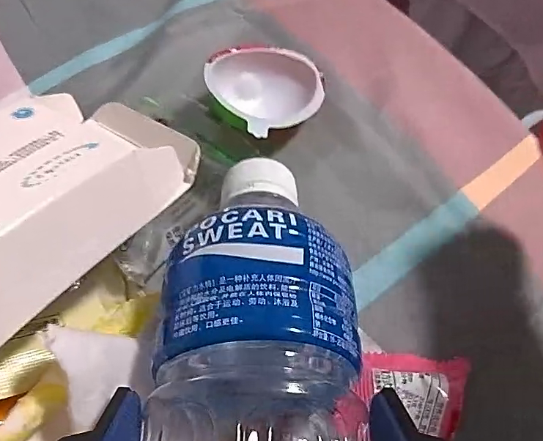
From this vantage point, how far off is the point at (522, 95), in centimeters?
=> ~51.7 cm.
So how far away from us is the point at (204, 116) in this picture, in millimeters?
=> ~219 mm.
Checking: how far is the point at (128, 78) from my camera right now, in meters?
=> ~0.239 m.
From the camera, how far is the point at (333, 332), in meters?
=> ~0.115 m.
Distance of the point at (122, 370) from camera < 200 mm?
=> Yes.
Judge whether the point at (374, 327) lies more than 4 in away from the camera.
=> Yes.
